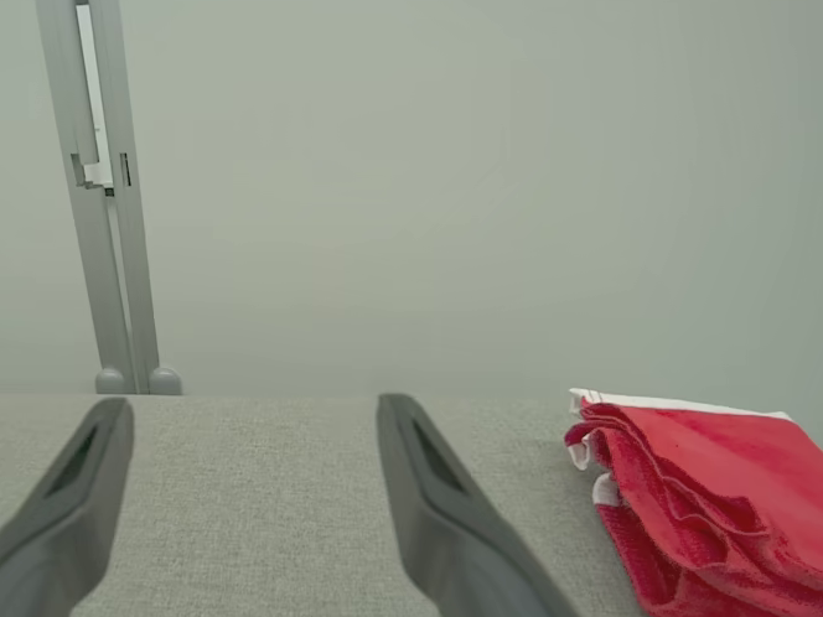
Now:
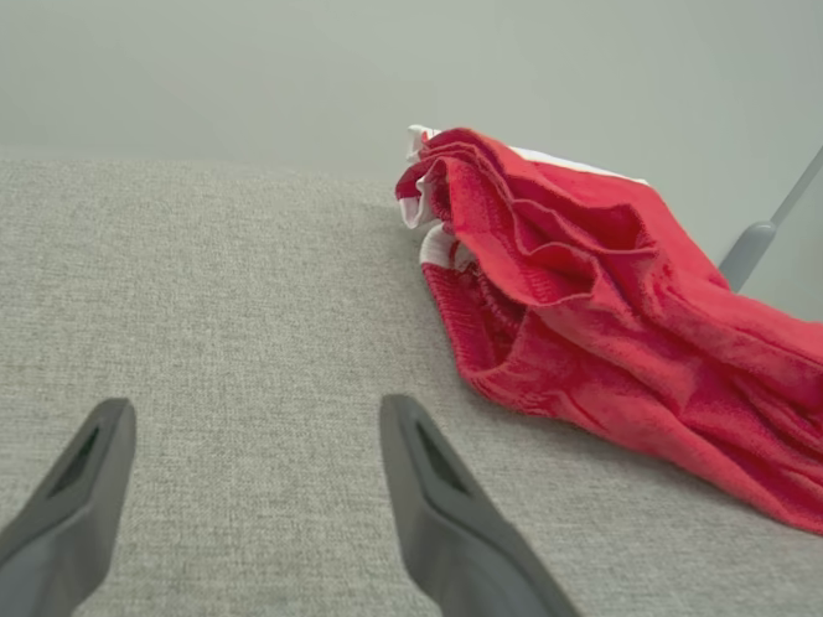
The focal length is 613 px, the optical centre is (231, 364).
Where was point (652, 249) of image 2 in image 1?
[766, 532]
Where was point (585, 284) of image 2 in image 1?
[723, 552]
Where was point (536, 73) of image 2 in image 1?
[677, 275]
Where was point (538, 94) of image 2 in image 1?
[683, 292]
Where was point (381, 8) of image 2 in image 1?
[523, 241]
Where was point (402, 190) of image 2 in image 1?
[570, 439]
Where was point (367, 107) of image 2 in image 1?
[519, 316]
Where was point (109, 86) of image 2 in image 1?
[296, 319]
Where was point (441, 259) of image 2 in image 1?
[612, 500]
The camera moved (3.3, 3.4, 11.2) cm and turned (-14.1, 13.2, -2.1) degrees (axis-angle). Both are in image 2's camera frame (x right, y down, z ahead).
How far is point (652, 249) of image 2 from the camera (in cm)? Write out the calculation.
Same point in image 1: (766, 532)
Lens distortion: too large to triangulate
Depth by eye ~ 14.3 cm
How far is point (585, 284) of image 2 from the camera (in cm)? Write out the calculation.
Same point in image 1: (723, 552)
Lens distortion: too large to triangulate
Depth by eye ~ 16.0 cm
